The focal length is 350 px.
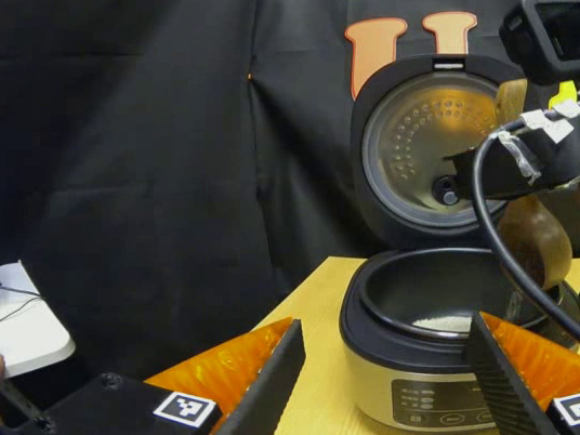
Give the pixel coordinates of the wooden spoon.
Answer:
(537, 246)

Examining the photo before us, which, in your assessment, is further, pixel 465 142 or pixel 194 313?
pixel 194 313

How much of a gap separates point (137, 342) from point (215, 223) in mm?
425

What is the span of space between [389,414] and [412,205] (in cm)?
26.6

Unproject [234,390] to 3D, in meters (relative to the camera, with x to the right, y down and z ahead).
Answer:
(-0.022, 0.062, 0.097)

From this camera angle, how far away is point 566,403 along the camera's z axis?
0.176ft

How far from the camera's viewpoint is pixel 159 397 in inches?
3.19

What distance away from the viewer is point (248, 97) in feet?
2.78

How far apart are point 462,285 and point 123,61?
83.6cm

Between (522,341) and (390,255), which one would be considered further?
(390,255)

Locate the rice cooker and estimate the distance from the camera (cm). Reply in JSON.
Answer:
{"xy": [418, 392], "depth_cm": 20.1}

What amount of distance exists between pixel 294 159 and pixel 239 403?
79.6cm

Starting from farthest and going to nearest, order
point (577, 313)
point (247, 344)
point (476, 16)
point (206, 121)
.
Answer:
point (206, 121) > point (476, 16) > point (577, 313) > point (247, 344)

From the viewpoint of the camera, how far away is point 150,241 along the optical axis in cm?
78.5

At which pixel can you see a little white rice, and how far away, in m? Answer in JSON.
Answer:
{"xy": [445, 321], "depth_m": 0.348}

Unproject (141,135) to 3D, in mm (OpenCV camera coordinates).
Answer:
(-360, -195, 732)

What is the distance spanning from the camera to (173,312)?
832 mm

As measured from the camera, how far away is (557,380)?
0.231 feet

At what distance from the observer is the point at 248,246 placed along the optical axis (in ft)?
2.98

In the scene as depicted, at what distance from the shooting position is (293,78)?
2.559 ft
